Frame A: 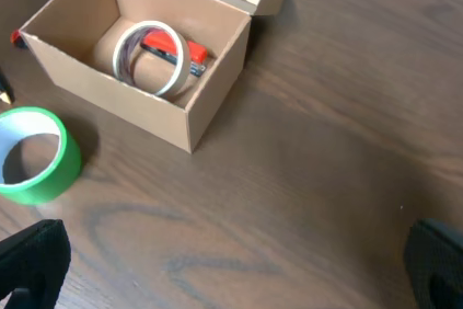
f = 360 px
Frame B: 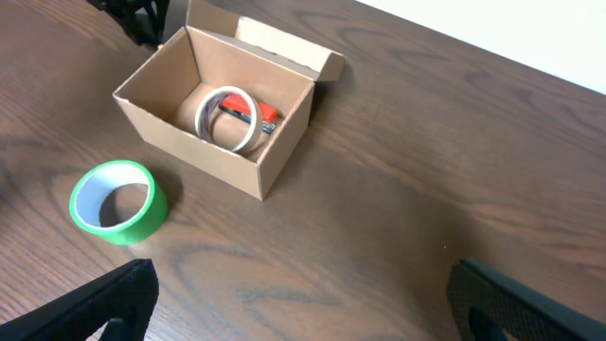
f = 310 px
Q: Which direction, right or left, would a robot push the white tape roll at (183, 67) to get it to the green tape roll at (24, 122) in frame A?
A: Left.
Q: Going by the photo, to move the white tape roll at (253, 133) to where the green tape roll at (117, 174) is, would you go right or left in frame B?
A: Left.
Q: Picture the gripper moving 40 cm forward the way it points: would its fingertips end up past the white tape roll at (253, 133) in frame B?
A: Yes.
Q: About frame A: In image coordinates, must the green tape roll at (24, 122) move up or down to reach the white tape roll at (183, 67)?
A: Up.
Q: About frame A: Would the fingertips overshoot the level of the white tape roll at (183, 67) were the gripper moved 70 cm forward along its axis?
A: Yes.
